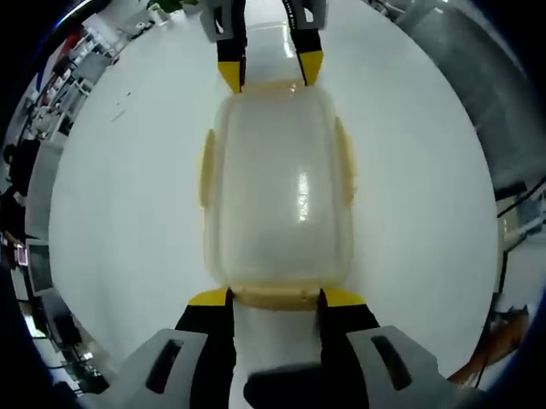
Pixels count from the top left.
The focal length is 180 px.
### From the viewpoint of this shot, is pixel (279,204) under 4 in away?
no

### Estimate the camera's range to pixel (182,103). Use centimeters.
17.3 cm

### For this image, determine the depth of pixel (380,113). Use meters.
0.141 m

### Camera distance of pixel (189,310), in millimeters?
73 mm

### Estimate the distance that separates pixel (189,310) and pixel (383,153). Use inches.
7.0 in

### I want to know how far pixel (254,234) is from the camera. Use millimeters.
127 mm

